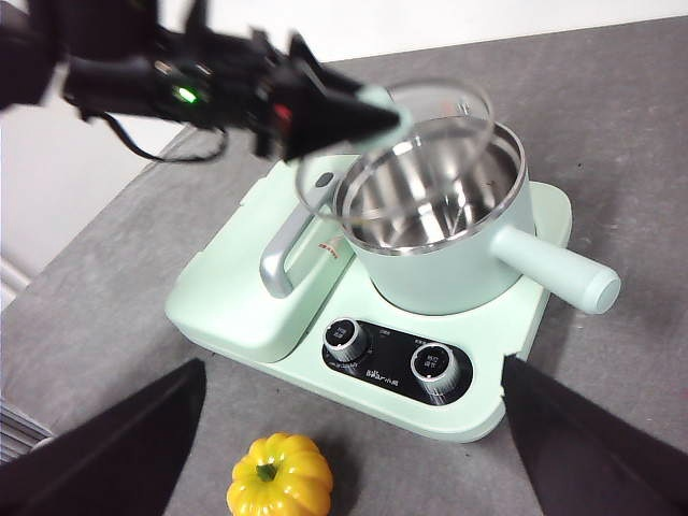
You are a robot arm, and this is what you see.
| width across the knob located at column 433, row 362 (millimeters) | 31 |
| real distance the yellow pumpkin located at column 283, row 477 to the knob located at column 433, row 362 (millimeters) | 143 |
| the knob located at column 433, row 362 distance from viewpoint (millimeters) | 354 |
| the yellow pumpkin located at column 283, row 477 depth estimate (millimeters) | 367 |
